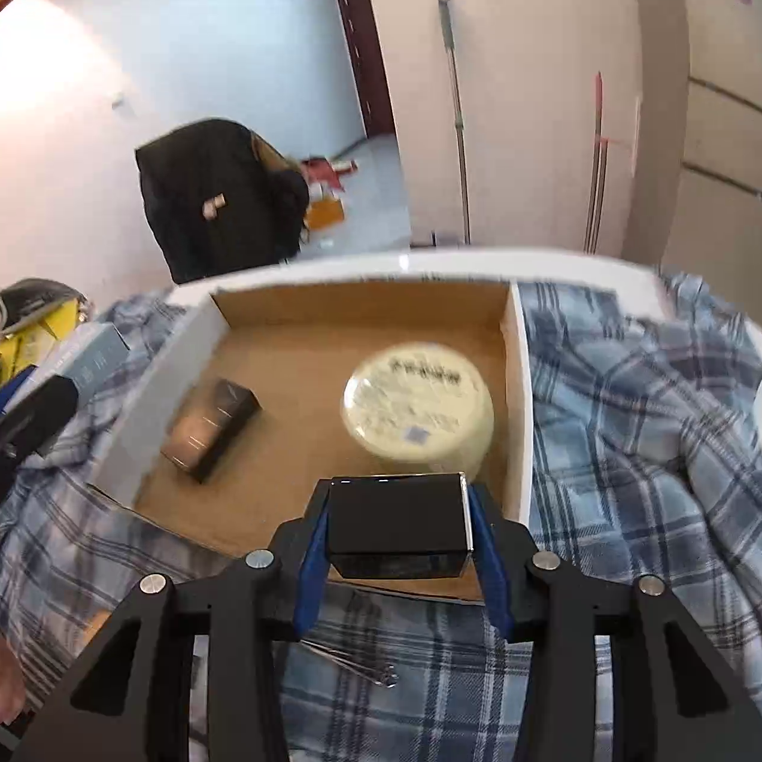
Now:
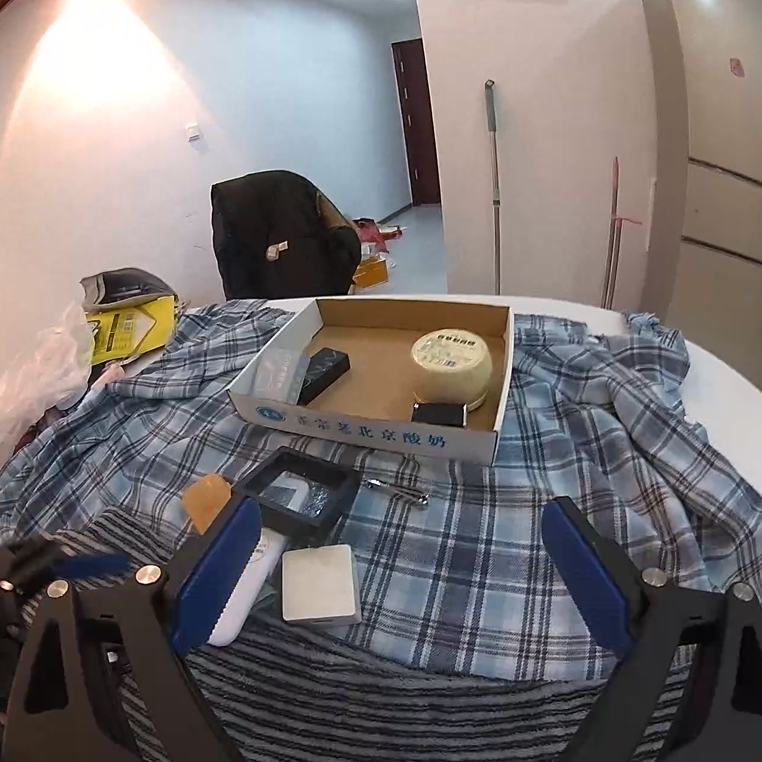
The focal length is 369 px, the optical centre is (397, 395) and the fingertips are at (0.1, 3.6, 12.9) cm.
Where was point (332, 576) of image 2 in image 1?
out of view
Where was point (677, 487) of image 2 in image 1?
[761, 612]
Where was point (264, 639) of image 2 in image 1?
out of view
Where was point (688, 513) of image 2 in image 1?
out of view
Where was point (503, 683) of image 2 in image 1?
out of view
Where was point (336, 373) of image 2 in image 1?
[240, 425]
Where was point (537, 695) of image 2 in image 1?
out of view
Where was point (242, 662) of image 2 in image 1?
out of view
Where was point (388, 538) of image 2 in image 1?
[344, 727]
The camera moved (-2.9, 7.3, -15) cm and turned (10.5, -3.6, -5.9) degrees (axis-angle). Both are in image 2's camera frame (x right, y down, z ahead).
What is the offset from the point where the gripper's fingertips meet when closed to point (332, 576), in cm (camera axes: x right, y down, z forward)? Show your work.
Same point in image 1: out of view, so can't triangulate
Estimated depth ≈ 20.0 cm
Right of the camera ≈ -3.9 cm
Down from the camera ≈ 10.8 cm
Offset = (right, down, depth) - fingertips = (-3.9, 10.8, 20.0) - (0.1, 3.6, 12.9) = (-4.0, 7.2, 7.1) cm
If I closed now, would that point be between the fingertips? no
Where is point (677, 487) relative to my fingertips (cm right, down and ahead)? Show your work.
Same point in image 1: (761, 612)
Lens distortion: too large to triangulate
Estimated depth ≈ 20.1 cm
Right of the camera ≈ 20.1 cm
Down from the camera ≈ 6.6 cm
Offset = (right, down, depth) - fingertips = (20.1, 6.6, 20.1) - (0.1, 3.6, 12.9) = (20.0, 3.0, 7.2) cm
If I closed now, would that point be between the fingertips? no
